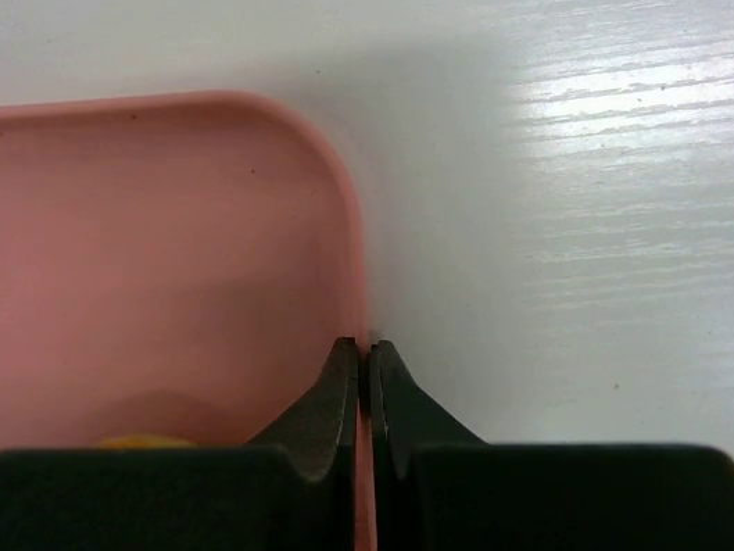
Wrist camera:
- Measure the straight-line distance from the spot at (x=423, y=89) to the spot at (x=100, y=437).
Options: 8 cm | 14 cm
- 14 cm
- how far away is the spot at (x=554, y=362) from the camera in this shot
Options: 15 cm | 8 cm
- 15 cm
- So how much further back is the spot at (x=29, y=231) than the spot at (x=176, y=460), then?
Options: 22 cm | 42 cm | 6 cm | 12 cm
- 12 cm
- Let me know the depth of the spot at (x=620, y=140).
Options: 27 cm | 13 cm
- 13 cm
